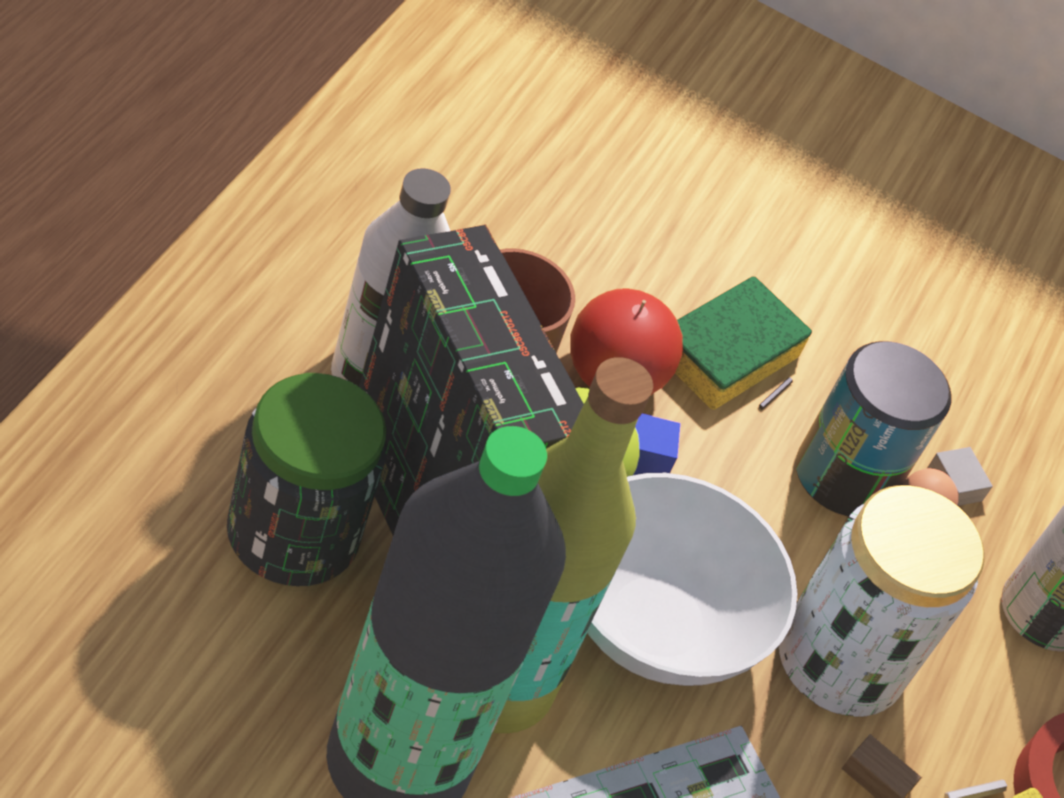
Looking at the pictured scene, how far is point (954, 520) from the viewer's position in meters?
1.25

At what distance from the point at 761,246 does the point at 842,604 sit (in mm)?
399

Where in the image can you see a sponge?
[738,341]

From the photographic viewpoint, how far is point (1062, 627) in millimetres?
1361

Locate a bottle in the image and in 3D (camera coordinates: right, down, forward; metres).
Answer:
(449, 626), at (-0.042, 0.114, 1.033)

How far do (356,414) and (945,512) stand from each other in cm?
36.1

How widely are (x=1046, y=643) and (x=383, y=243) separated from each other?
517mm

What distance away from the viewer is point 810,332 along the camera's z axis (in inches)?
58.25

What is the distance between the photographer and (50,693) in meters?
1.20

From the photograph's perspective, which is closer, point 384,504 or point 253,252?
point 384,504

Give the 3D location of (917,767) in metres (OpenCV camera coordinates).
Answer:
(0.245, 0.234, 1.307)

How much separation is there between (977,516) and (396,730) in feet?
1.70

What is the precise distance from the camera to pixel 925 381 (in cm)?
136.3

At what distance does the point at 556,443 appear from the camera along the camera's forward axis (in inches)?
43.81

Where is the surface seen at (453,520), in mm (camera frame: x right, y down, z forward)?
(-38, 59, 1010)

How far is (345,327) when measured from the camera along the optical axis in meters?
1.35

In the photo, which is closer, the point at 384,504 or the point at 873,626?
the point at 873,626

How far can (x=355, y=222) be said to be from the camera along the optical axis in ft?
4.87

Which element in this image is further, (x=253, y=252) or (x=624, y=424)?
(x=253, y=252)
